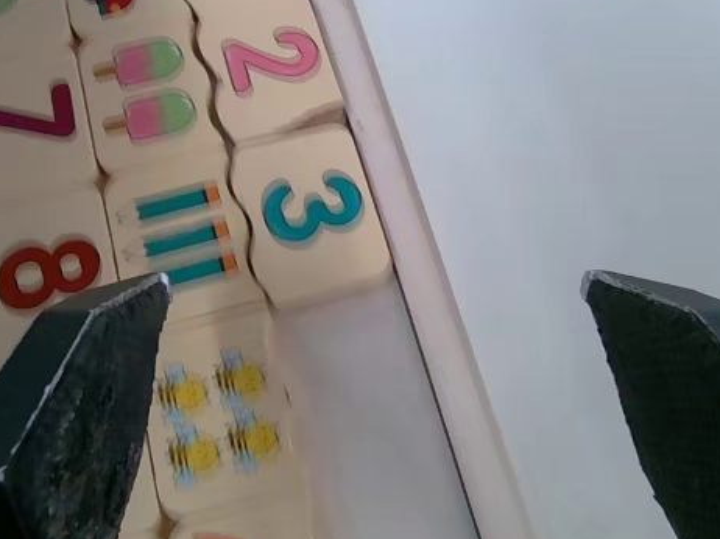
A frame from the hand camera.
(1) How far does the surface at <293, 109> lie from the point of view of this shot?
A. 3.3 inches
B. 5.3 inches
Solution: B
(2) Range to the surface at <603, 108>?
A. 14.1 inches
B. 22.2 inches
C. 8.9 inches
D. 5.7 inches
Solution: D
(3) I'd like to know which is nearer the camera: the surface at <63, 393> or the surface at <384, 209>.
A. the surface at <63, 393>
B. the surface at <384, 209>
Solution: A
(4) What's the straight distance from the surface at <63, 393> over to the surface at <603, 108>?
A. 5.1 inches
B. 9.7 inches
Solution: A
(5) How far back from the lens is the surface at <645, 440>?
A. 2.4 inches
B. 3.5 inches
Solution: B
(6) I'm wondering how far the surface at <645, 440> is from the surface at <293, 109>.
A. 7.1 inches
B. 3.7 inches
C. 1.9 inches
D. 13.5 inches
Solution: B
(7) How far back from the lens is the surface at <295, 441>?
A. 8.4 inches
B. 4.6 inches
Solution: B
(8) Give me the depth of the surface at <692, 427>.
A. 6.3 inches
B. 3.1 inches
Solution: B
